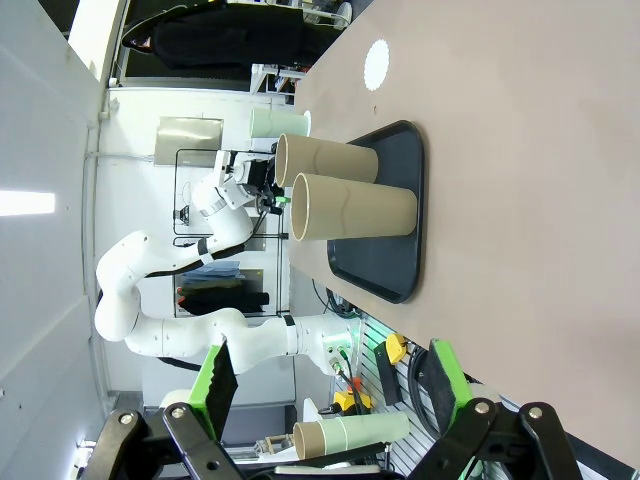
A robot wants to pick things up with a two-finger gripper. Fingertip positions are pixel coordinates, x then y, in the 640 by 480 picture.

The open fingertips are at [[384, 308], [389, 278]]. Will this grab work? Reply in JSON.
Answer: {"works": true}

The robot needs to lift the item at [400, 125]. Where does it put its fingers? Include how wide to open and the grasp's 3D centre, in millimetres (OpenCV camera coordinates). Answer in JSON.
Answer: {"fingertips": [[396, 146], [400, 111]], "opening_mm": 54, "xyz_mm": [114, -179, 516]}

